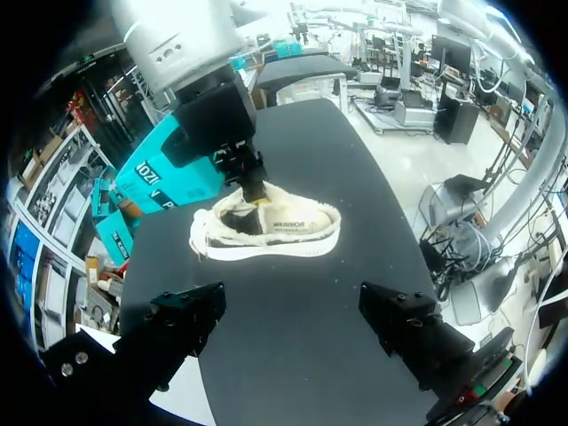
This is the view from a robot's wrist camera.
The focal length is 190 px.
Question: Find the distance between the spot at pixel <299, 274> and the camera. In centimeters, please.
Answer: Roughly 28.1 centimetres from the viewpoint.

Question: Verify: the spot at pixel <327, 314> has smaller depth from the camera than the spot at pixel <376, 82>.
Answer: Yes

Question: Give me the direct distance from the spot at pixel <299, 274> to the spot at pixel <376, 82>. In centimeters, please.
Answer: Around 331.6 centimetres, point to point.

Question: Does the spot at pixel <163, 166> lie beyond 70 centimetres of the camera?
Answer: No

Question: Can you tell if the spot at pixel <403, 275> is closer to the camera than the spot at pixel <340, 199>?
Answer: Yes

